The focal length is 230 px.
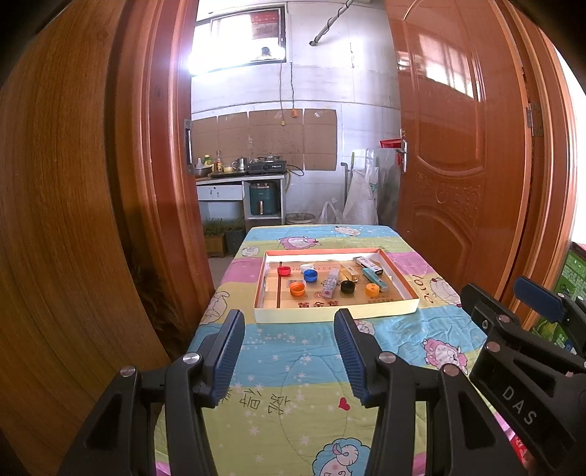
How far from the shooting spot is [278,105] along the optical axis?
1891 mm

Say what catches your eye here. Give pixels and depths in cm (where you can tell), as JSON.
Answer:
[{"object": "kitchen counter", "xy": [238, 179], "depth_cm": 171.3}, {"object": "teal lighter", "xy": [374, 278], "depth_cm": 45.5}, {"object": "clear patterned tube", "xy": [330, 287]}, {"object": "shallow cardboard tray", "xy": [330, 313]}]

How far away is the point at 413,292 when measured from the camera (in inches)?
14.93

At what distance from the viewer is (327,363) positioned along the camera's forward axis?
0.953 feet

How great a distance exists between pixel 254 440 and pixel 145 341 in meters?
0.18

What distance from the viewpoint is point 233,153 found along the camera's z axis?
2.10 metres

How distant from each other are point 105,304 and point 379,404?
252 mm

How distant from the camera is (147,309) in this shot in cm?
26.0

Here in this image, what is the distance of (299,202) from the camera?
88.27 inches

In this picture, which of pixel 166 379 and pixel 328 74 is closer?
pixel 166 379

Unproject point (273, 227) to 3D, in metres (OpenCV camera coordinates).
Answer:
(-0.065, -0.105, 0.826)

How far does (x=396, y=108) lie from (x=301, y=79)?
1.04 m

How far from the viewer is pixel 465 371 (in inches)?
9.01

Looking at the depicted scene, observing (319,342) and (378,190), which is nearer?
(319,342)

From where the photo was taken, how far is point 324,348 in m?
0.32

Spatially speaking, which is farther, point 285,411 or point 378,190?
point 378,190

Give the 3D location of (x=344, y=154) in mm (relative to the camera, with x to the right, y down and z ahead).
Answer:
(543, -1038, 2089)

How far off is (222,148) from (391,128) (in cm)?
180.3
